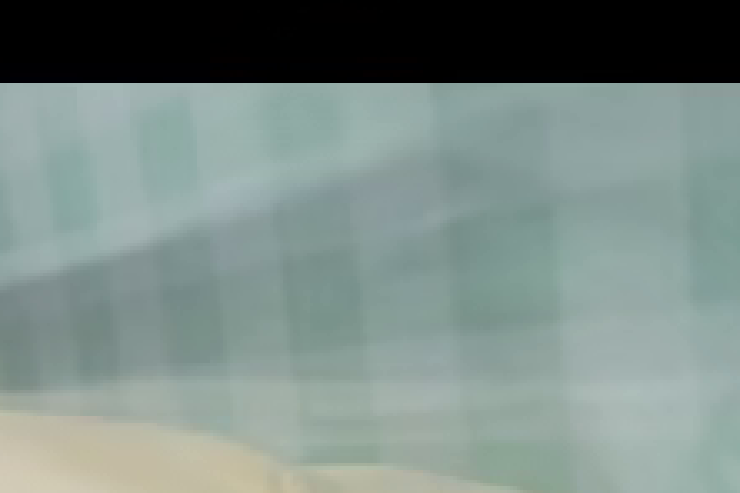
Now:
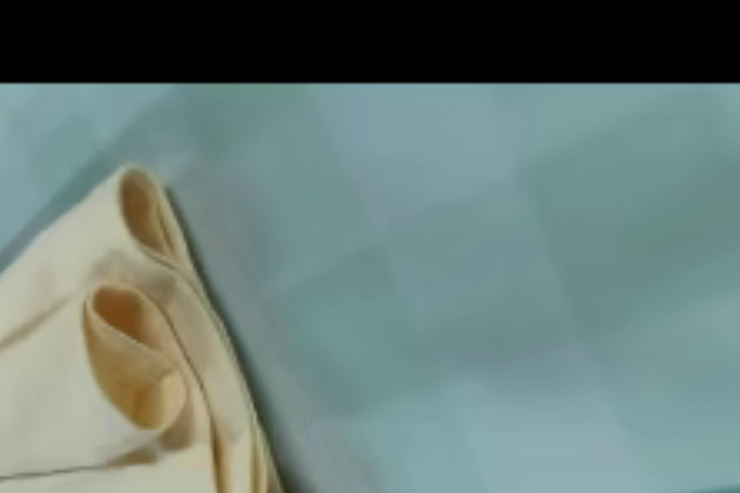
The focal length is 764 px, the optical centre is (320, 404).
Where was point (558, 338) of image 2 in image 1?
out of view
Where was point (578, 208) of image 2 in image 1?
out of view
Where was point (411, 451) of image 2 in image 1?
out of view
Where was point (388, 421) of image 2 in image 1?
out of view
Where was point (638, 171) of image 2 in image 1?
out of view
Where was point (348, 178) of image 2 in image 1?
out of view
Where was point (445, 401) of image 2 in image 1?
out of view
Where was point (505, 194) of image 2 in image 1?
out of view
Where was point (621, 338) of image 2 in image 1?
out of view
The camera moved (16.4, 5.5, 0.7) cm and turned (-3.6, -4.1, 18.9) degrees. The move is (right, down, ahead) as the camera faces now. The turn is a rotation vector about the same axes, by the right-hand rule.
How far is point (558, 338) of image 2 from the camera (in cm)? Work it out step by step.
Match in image 1: out of view, so can't triangulate
Depth ≈ 18.3 cm
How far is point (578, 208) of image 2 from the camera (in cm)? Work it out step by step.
Match in image 1: out of view, so can't triangulate
Depth ≈ 16.8 cm
